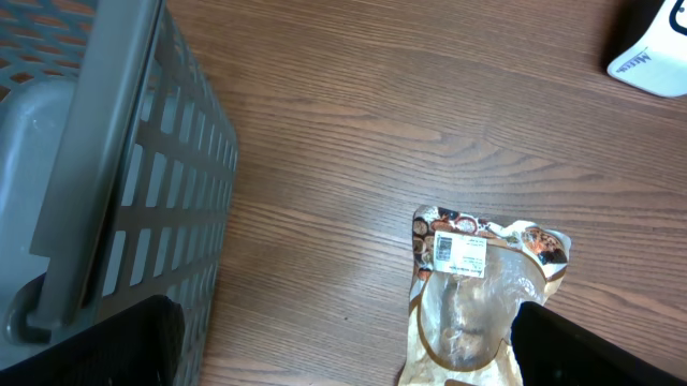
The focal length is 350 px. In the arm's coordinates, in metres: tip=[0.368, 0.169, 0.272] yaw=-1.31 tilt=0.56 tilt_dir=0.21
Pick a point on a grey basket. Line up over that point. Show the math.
Grey basket: at (120, 154)
Spot straight below the gripper: (335, 252)
Offset right in the image ≈ -0.068 m
Offset up in the image ≈ 0.047 m
Image right, in the arm's axes = (cos(yaw), sin(yaw)) = (cos(-1.31), sin(-1.31)) = (0.258, -0.966)
Image up, in the arm's axes = (-sin(yaw), cos(yaw)) = (0.966, 0.258)
Move = offset right × image right + offset up × image up = -0.068 × (0.258, -0.966) + 0.047 × (0.966, 0.258) = (0.028, 0.078) m
Target = tip + move = (0.368, 0.169) + (0.028, 0.078) = (0.396, 0.247) m
Distance to move = √(0.028² + 0.078²) = 0.083 m
Lined up already (within 0.02 m)? 0.083 ≥ 0.02, so no
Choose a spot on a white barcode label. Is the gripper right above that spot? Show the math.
White barcode label: at (458, 248)
Spot straight below the gripper: (335, 252)
Offset right in the image ≈ 0.120 m
Offset up in the image ≈ 0.006 m
Image right, in the arm's axes = (cos(yaw), sin(yaw)) = (cos(-1.31), sin(-1.31)) = (0.258, -0.966)
Image up, in the arm's axes = (-sin(yaw), cos(yaw)) = (0.966, 0.258)
Move = offset right × image right + offset up × image up = 0.120 × (0.258, -0.966) + 0.006 × (0.966, 0.258) = (0.037, -0.114) m
Target = tip + move = (0.368, 0.169) + (0.037, -0.114) = (0.405, 0.055) m
Distance to move = √(0.037² + (-0.114)²) = 0.120 m
Lined up (within 0.02 m)? 0.120 ≥ 0.02, so no
